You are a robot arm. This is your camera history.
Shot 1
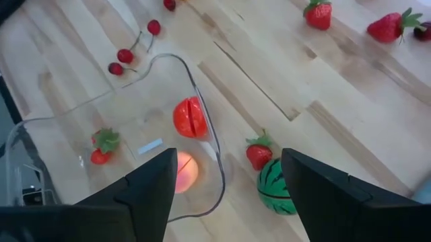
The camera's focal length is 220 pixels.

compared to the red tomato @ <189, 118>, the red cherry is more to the left in this shot.
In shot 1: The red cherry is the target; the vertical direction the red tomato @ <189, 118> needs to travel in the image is up.
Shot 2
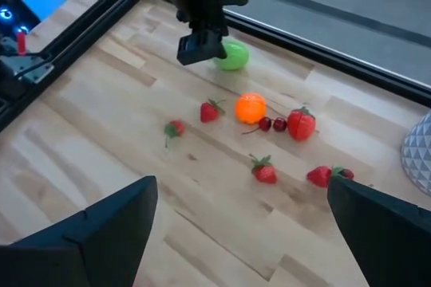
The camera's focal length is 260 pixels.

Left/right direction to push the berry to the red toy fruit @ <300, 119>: right.
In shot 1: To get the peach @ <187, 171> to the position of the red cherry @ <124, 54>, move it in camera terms 11.4 centimeters to the left, 17.3 centimeters up and 8.6 centimeters forward.
